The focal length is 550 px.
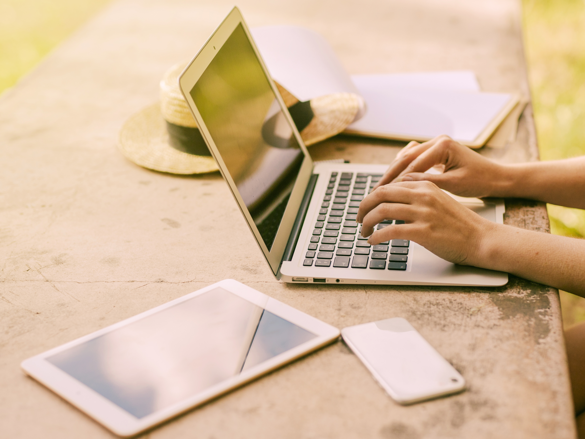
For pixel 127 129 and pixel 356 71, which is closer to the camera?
pixel 127 129

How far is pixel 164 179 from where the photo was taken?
45.4 inches

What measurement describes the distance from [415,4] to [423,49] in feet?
1.49

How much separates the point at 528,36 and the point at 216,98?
3104 mm

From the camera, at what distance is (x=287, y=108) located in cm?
119

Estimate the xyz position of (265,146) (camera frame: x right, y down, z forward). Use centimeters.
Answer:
(-5, -12, 94)

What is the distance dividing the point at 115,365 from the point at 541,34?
337 centimetres

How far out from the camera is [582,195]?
99cm

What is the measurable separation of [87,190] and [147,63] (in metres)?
0.72

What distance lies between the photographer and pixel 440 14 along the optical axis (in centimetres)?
196

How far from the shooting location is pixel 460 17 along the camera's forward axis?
1923 millimetres

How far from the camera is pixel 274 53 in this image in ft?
4.33

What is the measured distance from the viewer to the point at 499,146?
3.85 ft

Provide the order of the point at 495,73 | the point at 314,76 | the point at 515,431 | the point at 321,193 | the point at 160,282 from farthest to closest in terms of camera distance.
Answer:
1. the point at 495,73
2. the point at 314,76
3. the point at 321,193
4. the point at 160,282
5. the point at 515,431

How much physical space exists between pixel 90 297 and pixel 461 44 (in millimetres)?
1392

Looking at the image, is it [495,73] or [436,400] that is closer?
[436,400]

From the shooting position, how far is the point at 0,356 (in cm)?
71

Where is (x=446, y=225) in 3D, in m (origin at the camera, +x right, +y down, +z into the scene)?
(0.22, 0.01, 0.78)

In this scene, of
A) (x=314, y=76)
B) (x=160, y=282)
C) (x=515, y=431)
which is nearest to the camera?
(x=515, y=431)

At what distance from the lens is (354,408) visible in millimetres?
601

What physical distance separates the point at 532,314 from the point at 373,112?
706mm

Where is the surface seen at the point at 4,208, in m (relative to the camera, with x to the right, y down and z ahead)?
(-0.55, -0.02, 1.07)

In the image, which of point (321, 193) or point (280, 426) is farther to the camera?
point (321, 193)
